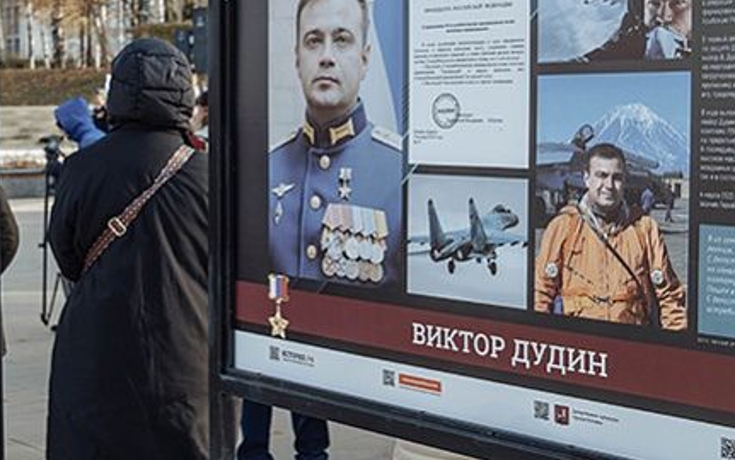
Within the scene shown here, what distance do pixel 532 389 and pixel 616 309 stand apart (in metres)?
0.28

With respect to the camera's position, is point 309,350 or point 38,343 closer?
point 309,350

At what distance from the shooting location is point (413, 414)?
2959 mm

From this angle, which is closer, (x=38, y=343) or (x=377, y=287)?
(x=377, y=287)

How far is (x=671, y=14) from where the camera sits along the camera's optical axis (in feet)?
7.90

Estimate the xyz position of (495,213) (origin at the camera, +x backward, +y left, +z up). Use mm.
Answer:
(-2762, -259, 34)

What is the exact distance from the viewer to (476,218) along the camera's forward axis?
2801mm

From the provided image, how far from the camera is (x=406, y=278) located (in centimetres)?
296

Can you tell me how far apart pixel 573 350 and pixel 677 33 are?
642mm

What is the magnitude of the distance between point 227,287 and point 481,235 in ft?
2.79

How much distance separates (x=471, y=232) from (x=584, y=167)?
1.07 ft

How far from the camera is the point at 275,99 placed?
324 cm

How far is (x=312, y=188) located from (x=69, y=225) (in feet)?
3.82

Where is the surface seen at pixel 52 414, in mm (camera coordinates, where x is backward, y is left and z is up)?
(-4017, 942, -553)

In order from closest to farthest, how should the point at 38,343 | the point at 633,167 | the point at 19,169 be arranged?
the point at 633,167, the point at 38,343, the point at 19,169

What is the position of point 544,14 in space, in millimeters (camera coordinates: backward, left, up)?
(-2621, -343, 418)

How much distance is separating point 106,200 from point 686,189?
205 cm

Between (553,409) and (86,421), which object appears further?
(86,421)

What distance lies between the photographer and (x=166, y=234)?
3.99 metres

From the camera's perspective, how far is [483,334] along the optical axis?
281 centimetres

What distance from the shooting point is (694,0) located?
237 centimetres

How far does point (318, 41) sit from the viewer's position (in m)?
3.12

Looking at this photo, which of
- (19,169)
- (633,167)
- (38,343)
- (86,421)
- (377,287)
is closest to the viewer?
(633,167)
